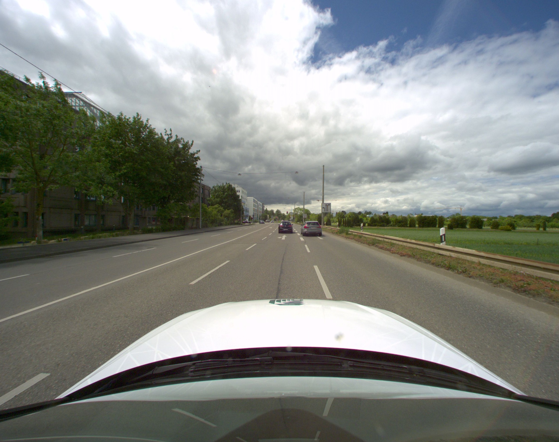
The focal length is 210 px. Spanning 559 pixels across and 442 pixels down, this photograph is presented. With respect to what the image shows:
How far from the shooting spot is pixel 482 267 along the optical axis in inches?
201

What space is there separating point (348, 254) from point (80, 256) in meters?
12.2

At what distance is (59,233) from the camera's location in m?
25.4

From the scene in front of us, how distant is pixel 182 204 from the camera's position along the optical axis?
30.8 m

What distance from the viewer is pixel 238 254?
30.6ft

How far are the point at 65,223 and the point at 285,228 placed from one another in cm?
2773

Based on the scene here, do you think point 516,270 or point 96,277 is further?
point 96,277

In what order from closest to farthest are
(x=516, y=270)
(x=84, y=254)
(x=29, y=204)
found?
1. (x=516, y=270)
2. (x=84, y=254)
3. (x=29, y=204)

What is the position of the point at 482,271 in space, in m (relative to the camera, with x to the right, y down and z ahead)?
(4.64, 1.19, 4.88)

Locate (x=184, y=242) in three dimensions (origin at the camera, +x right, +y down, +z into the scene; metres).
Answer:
(-7.42, 1.65, 15.67)

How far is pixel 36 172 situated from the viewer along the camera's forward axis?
13.5 metres

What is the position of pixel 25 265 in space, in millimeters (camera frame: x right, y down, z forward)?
(-9348, 1654, 7582)

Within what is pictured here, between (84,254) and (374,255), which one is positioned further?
(84,254)

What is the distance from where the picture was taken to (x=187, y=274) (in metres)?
6.01

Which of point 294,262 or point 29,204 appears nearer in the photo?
point 294,262

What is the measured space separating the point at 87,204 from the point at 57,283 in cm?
3220

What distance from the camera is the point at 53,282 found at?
5388 millimetres

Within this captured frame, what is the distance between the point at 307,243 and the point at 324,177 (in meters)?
22.4

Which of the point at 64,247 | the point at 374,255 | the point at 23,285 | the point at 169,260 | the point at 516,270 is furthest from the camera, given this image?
the point at 64,247

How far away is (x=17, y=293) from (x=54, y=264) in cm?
444

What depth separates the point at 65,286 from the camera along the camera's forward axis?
16.6 ft

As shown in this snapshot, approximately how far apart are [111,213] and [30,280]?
1346 inches

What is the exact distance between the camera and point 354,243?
13064 millimetres
